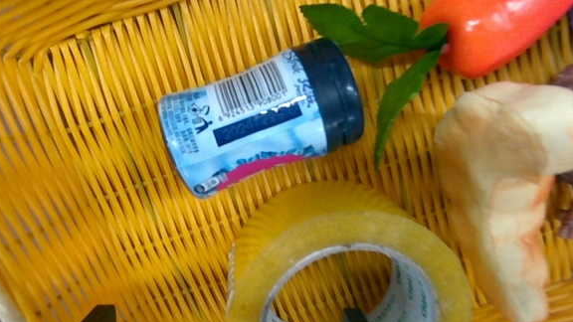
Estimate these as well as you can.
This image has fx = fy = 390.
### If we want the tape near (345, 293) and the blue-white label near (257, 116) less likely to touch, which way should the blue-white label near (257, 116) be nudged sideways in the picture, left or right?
left

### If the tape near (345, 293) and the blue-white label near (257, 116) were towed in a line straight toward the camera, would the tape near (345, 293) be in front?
no

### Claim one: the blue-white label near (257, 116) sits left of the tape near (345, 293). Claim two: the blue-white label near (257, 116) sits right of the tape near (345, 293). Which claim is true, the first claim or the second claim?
the first claim

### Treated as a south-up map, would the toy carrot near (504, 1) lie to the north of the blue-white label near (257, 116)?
no

